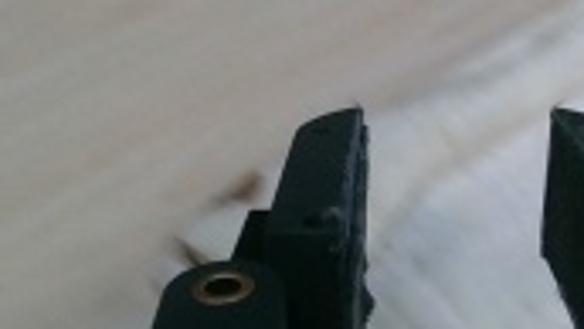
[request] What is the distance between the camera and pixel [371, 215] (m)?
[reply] 0.203 metres
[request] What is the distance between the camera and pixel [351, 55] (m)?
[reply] 0.234 metres
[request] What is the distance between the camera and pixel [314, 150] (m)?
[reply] 0.093 metres
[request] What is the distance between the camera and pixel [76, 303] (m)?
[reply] 0.192 metres
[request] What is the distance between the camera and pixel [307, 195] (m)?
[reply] 0.082 metres
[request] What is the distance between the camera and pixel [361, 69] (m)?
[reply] 0.231 metres
